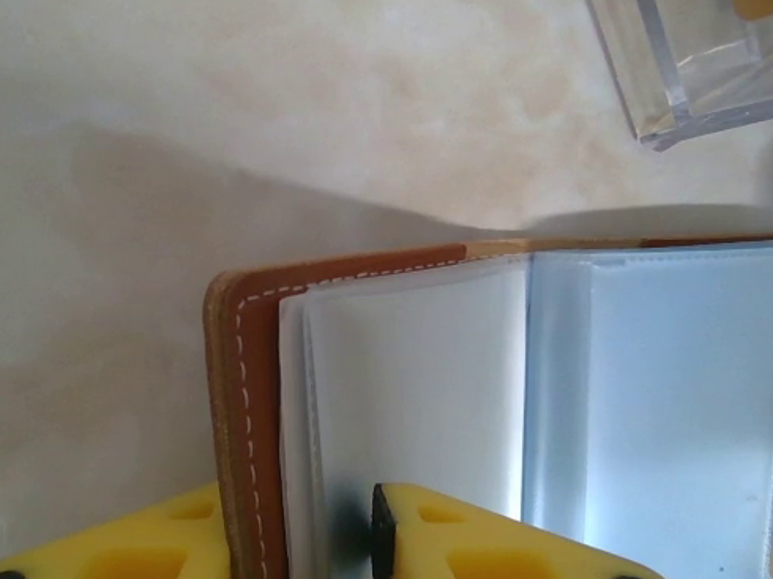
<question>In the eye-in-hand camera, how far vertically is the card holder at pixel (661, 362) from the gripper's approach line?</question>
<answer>0.6 cm up.</answer>
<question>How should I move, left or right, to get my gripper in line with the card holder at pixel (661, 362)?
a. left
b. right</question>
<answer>b</answer>
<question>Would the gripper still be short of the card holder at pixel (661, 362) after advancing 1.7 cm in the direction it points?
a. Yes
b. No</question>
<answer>a</answer>
